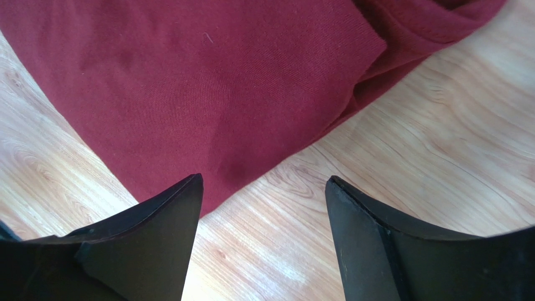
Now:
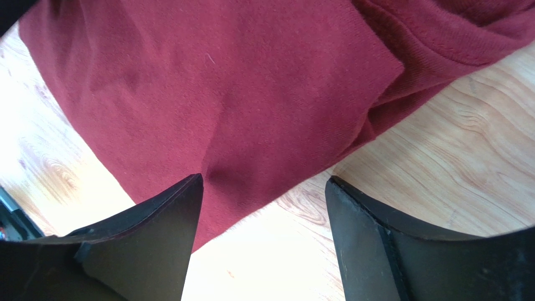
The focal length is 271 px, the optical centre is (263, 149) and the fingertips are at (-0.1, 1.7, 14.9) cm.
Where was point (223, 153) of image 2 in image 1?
[218, 129]
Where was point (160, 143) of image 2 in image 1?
[153, 122]
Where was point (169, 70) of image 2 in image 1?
[165, 49]
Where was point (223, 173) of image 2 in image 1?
[218, 150]
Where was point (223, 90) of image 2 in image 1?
[220, 68]
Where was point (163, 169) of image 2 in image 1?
[155, 149]
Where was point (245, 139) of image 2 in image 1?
[241, 115]
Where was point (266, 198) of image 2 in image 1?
[260, 170]
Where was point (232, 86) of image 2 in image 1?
[229, 64]
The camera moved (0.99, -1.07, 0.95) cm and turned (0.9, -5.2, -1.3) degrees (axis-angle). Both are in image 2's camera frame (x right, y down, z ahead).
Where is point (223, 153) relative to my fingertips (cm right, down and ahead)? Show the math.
Match in image 1: (218, 129)
Lens distortion: small
Without the rotation = (218, 129) rotated by (-0.9, 5.2, 1.3) degrees = (243, 133)
Shift in x = 243 - 223 = 20 px
Pixels from centre = 243 - 263 = -20 px
Depth = (focal length * move right - pixels from centre * move ahead) / shift = (271 * 0.99 - (-20) * 0.95) / 20 = (268.29 - (-19)) / 20 = 287.29 / 20 = 14.4 cm
Right of the camera = (x - centre x) * depth / focal length = (223 - 263) * 14.4 / 271 = -2.1 cm
Down from the camera = (y - centre y) * depth / focal length = (153 - 149) * 14.4 / 271 = 0.2 cm
Offset = (right, down, depth) - fingertips = (-2.1, 0.2, 14.4) - (-0.1, 1.7, 14.9) = (-2.0, -1.5, -0.5) cm
Would the fingertips close on that exact spot? maybe
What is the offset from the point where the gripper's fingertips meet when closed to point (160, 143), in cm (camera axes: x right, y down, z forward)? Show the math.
Match in image 1: (153, 122)
Lens distortion: small
Without the rotation = (153, 122) rotated by (-0.9, 5.2, 1.3) degrees = (181, 125)
Shift in x = 181 - 160 = 21 px
Pixels from centre = 181 - 263 = -82 px
Depth = (focal length * move right - pixels from centre * move ahead) / shift = (271 * 0.99 - (-82) * 0.95) / 21 = (268.29 - (-77.9)) / 21 = 346.19 / 21 = 16.5 cm
Right of the camera = (x - centre x) * depth / focal length = (160 - 263) * 16.5 / 271 = -6.3 cm
Down from the camera = (y - centre y) * depth / focal length = (143 - 149) * 16.5 / 271 = -0.4 cm
Offset = (right, down, depth) - fingertips = (-6.3, -0.4, 16.5) - (-0.1, 1.7, 14.9) = (-6.2, -2.1, 1.6) cm
Would the fingertips close on that exact spot? no
